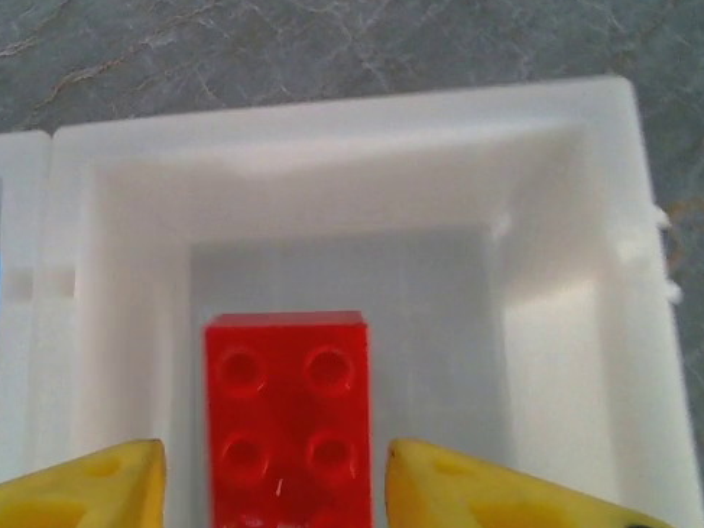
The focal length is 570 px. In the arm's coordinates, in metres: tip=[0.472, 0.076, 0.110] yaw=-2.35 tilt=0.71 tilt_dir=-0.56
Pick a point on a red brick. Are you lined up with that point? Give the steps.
Red brick: pixel (286, 418)
Going straight down, the gripper lands at: (284, 461)
Gap right in the image ≈ 0.000 m
Gap up in the image ≈ 0.007 m
Image right, in the arm's axes = (cos(yaw), sin(yaw)) = (cos(-2.35), sin(-2.35)) = (-0.703, -0.711)
Image up, in the arm's axes = (-sin(yaw), cos(yaw)) = (0.711, -0.703)
Move = gap right · image right + gap up · image up = 0.000 · (-0.703, -0.711) + 0.007 · (0.711, -0.703) = (0.005, -0.005) m
Goal = tip + move = (0.472, 0.076) + (0.005, -0.005) = (0.477, 0.071) m
Distance to move = √(0.005² + (-0.005)²) = 0.007 m
Lined up (within 0.02 m)? 0.007 < 0.02, so yes
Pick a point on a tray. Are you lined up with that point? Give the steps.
Tray: pixel (341, 143)
Going straight down, the gripper lands at: (284, 461)
Gap right in the image ≈ 0.011 m
Gap up in the image ≈ 0.061 m
Image right, in the arm's axes = (cos(yaw), sin(yaw)) = (cos(-2.35), sin(-2.35)) = (-0.703, -0.711)
Image up, in the arm's axes = (-sin(yaw), cos(yaw)) = (0.711, -0.703)
Move = gap right · image right + gap up · image up = 0.011 · (-0.703, -0.711) + 0.061 · (0.711, -0.703) = (0.036, -0.051) m
Goal = tip + move = (0.472, 0.076) + (0.036, -0.051) = (0.508, 0.025) m
Distance to move = √(0.036² + (-0.051)²) = 0.062 m
Lined up (within 0.02 m)? 0.062 ≥ 0.02, so no
